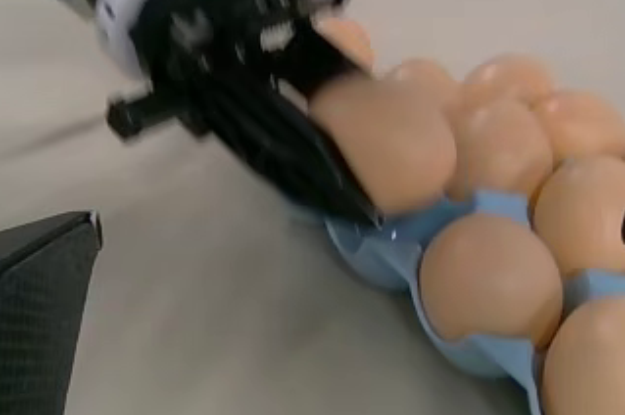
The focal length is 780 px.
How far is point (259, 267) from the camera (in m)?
0.281
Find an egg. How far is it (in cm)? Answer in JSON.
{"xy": [488, 280], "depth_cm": 22.9}
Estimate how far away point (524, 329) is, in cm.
22.5
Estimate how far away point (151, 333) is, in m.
0.248
